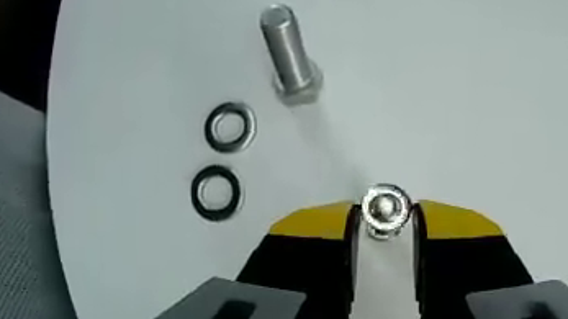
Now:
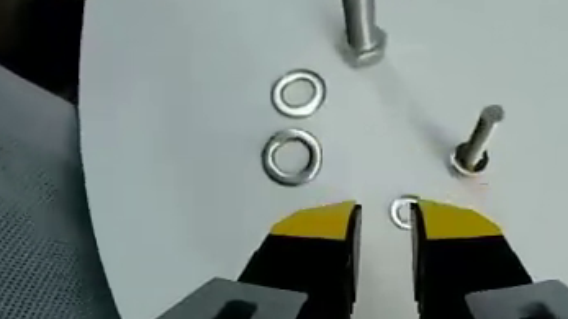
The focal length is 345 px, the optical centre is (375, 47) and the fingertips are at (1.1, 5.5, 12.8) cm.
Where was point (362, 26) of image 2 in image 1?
[291, 67]
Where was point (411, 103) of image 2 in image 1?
[339, 147]
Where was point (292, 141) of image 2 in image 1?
[219, 176]
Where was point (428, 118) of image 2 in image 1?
[355, 162]
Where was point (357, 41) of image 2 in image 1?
[288, 80]
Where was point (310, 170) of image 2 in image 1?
[233, 207]
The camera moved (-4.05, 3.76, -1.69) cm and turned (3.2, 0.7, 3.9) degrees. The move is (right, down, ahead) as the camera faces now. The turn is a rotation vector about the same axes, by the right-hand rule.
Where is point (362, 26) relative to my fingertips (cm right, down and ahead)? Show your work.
Match in image 1: (291, 67)
Lens distortion: small
Without the rotation = (291, 67) rotated by (-3.2, -0.7, -3.9) degrees = (288, 92)
Shift in x = 288 − 362 = -74 px
Pixels from centre = 288 − 375 = -87 px
Depth = (focal length × move right − pixels from centre × move ahead) / shift = (345 × (-4.05) − (-87) × (-1.69)) / (-74) = (-1397.25 − 147.03) / (-74) = -1544.28 / (-74) = 20.9 cm
Right of the camera = (x − centre x) × depth / focal length = (362 − 375) × 20.9 / 345 = -0.8 cm
Down from the camera = (y − centre y) × depth / focal length = (26 − 47) × 20.9 / 345 = -1.3 cm
From the fingertips = (right, down, depth) − fingertips = (-0.8, -1.3, 20.9) − (1.1, 5.5, 12.8) = (-1.9, -6.8, 8.1) cm
Would closing now pinch that exact spot? no
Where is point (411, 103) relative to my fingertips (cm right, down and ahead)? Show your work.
Match in image 1: (339, 147)
Lens distortion: small
Without the rotation = (339, 147) rotated by (-3.2, -0.7, -3.9) degrees = (342, 171)
Shift in x = 342 − 411 = -69 px
Pixels from centre = 342 − 375 = -33 px
Depth = (focal length × move right − pixels from centre × move ahead) / shift = (345 × (-4.05) − (-33) × (-1.69)) / (-69) = (-1397.25 − 55.77) / (-69) = -1453.02 / (-69) = 21.1 cm
Right of the camera = (x − centre x) × depth / focal length = (411 − 375) × 21.1 / 345 = 2.2 cm
Down from the camera = (y − centre y) × depth / focal length = (103 − 47) × 21.1 / 345 = 3.4 cm
From the fingertips = (right, down, depth) − fingertips = (2.2, 3.4, 21.1) − (1.1, 5.5, 12.8) = (1.1, -2.1, 8.3) cm
Would closing now pinch that exact spot? no
